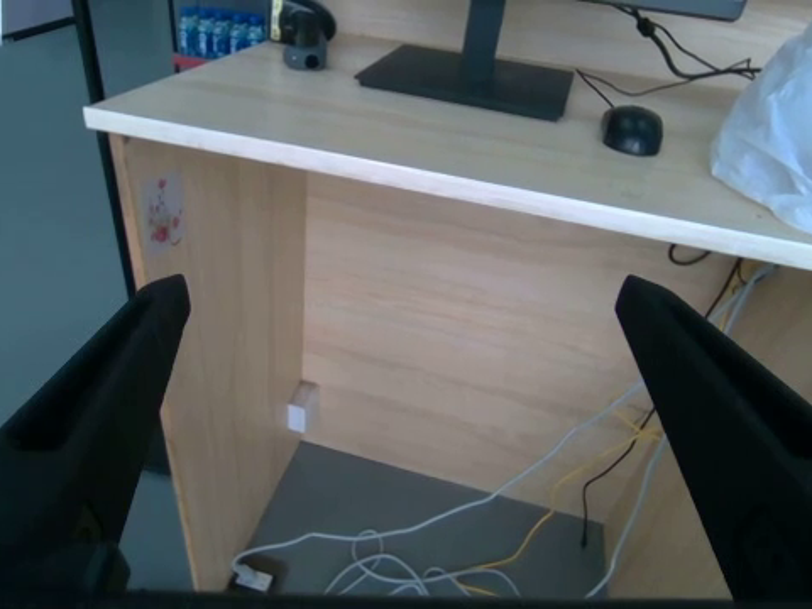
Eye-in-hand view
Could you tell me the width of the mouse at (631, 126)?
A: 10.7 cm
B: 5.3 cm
B: 5.3 cm
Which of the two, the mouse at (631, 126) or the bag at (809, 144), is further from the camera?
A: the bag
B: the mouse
B: the mouse
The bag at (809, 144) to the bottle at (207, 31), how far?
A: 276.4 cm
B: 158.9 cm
B: 158.9 cm
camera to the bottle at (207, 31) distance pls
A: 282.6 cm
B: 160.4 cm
B: 160.4 cm
